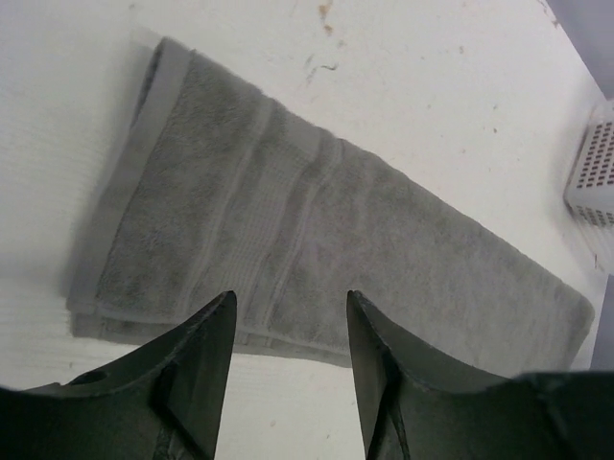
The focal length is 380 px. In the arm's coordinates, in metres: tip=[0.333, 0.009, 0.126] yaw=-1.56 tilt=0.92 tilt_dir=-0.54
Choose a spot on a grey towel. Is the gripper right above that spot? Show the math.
Grey towel: pixel (233, 195)
Going straight down, the gripper lands at: (196, 256)
Error right in the image ≈ 0.022 m
Error up in the image ≈ 0.040 m
Image right, in the arm's axes = (cos(yaw), sin(yaw)) = (cos(-1.56), sin(-1.56)) = (0.011, -1.000)
Image up, in the arm's axes = (-sin(yaw), cos(yaw)) = (1.000, 0.011)
Move = error right × image right + error up × image up = 0.022 × (0.011, -1.000) + 0.040 × (1.000, 0.011) = (0.040, -0.022) m
New position = tip + move = (0.333, 0.009) + (0.040, -0.022) = (0.373, -0.013) m
Distance to move = √(0.040² + (-0.022)²) = 0.046 m
Lined up (within 0.02 m)? 0.046 ≥ 0.02, so no
